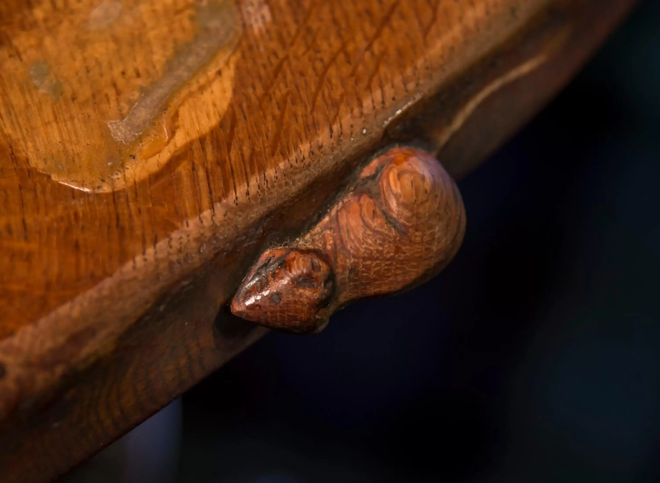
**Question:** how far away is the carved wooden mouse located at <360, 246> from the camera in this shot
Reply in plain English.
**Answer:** The scene depth at the carved wooden mouse located at <360, 246> is 0.159 meters.

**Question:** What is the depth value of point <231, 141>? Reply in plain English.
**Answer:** In camera coordinates, point <231, 141> has a depth of 0.156 meters.

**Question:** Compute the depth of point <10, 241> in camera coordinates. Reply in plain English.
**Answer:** Point <10, 241> appears at a camera distance of 0.145 meters.

